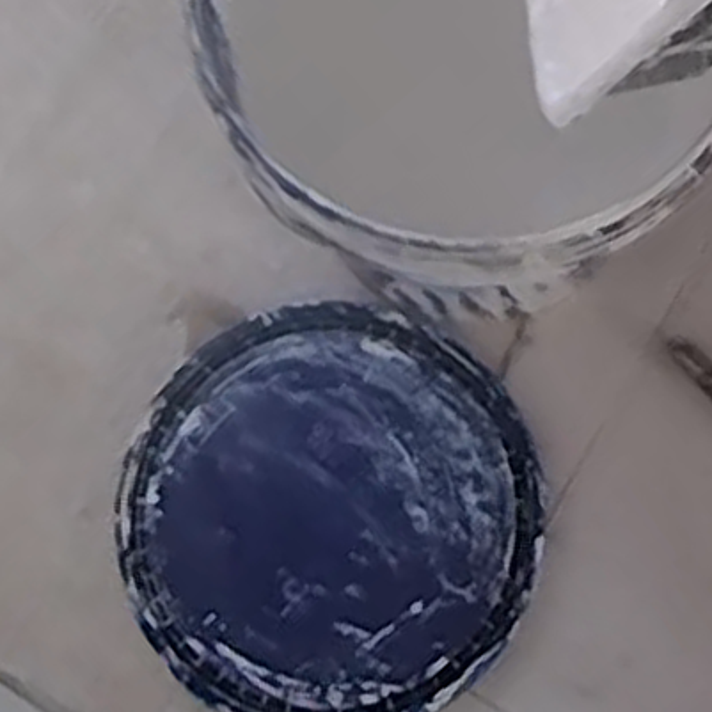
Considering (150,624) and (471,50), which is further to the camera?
(150,624)

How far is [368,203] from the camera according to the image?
2.776 ft

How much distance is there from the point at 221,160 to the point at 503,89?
10.09 inches

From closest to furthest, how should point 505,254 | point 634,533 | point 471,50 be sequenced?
point 505,254 → point 471,50 → point 634,533

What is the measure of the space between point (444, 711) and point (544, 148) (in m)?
0.421

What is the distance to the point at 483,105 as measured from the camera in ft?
2.757

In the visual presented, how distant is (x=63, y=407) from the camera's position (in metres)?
0.996

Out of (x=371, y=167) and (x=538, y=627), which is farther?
(x=538, y=627)

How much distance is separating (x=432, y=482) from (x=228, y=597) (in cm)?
17.4

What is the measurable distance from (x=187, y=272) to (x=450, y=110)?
28.4 cm

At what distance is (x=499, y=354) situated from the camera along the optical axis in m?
0.970

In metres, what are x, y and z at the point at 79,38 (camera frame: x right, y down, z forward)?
(-0.220, -0.253, 1.002)

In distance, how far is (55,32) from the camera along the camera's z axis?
39.71 inches

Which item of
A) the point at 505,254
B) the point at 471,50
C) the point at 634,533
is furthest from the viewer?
the point at 634,533

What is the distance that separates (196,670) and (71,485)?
169 mm

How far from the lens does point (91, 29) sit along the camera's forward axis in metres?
1.001

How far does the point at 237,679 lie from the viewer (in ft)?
3.123

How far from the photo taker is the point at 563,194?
842 millimetres

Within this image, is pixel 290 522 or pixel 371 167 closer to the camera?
pixel 371 167

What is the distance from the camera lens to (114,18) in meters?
0.999

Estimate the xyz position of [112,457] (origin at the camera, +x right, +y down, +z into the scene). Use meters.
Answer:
(-0.186, 0.077, 0.983)

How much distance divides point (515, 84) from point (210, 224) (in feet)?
0.997

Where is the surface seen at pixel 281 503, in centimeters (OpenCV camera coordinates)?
(-5.6, 11.1, 96.5)
